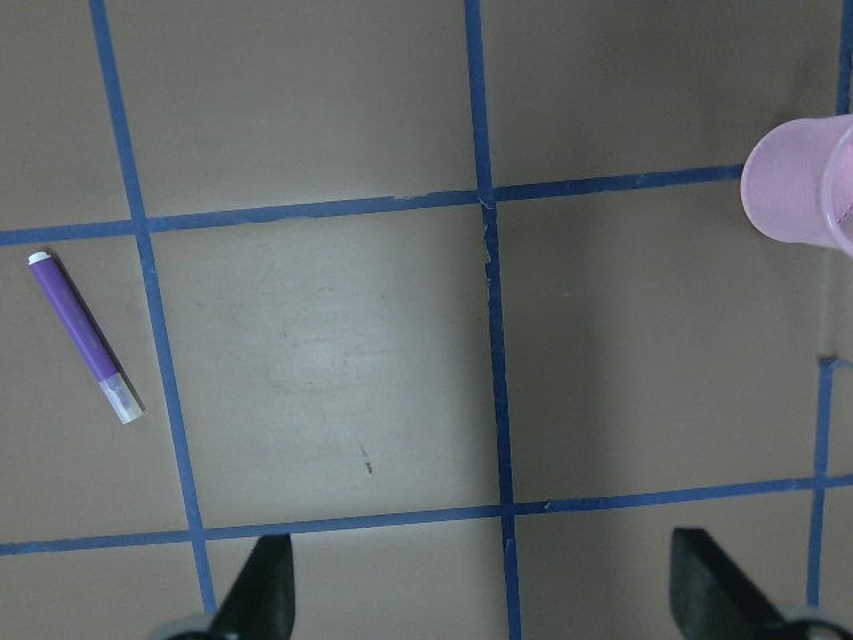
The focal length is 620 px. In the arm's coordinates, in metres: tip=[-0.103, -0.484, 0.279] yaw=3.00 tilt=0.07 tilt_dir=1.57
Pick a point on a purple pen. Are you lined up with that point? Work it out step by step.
Purple pen: pixel (45, 270)
Spot straight below the gripper: (445, 327)
Offset right in the image ≈ -0.274 m
Offset up in the image ≈ 0.050 m
Image right, in the arm's axes = (cos(yaw), sin(yaw)) = (cos(3.00), sin(3.00)) = (-0.990, 0.141)
Image up, in the arm's axes = (-sin(yaw), cos(yaw)) = (-0.141, -0.990)
Move = offset right · image right + offset up · image up = -0.274 · (-0.990, 0.141) + 0.050 · (-0.141, -0.990) = (0.264, -0.088) m
Goal = tip + move = (-0.103, -0.484) + (0.264, -0.088) = (0.161, -0.572) m
Length of the move = √(0.264² + (-0.088)²) = 0.278 m
Lined up (within 0.02 m)? 0.278 ≥ 0.02, so no
